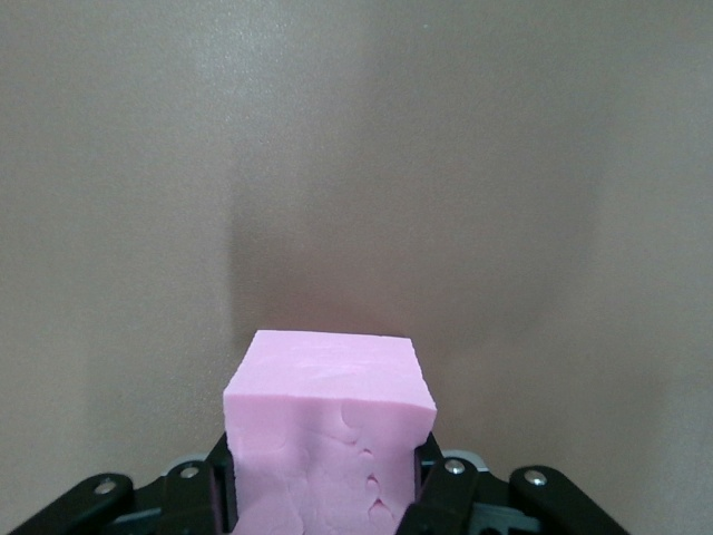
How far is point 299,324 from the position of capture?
0.178 meters

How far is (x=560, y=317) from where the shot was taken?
183 mm

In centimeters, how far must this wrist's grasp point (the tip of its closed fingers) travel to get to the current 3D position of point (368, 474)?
4.5

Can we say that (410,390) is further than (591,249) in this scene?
No

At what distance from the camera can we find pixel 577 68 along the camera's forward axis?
0.167 metres

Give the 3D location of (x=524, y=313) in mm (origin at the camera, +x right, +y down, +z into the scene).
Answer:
(70, 19, 182)

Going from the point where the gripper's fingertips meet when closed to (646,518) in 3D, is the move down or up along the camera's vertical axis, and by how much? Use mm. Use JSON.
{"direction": "down", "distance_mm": 57}

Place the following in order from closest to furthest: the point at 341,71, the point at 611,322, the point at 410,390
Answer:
the point at 410,390, the point at 341,71, the point at 611,322

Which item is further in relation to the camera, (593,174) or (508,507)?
(593,174)

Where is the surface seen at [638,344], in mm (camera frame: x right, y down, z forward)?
(122, 33, 186)

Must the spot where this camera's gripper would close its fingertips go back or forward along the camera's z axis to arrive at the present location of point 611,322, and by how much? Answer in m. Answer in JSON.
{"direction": "forward", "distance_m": 0.020}

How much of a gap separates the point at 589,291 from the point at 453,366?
66 millimetres

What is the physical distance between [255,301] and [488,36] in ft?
0.452

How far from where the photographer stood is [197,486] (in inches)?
4.17

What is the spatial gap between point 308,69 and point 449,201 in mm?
74

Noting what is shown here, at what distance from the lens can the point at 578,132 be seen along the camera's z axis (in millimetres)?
171

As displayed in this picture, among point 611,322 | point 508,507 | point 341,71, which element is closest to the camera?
point 508,507

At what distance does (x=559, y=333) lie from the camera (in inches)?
7.24

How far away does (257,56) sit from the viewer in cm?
16.1

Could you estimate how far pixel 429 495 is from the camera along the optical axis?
0.325 feet

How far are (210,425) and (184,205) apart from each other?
3.61 inches

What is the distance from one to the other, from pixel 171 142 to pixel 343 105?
0.222 feet

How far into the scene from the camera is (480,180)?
172 mm

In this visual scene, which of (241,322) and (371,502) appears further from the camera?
(241,322)

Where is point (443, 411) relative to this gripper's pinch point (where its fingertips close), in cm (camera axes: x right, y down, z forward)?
(4.8, 0.2, 2.3)

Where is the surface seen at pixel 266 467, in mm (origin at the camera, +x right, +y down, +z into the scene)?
(-26, 55, 119)

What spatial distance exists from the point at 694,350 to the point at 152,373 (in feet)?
0.765
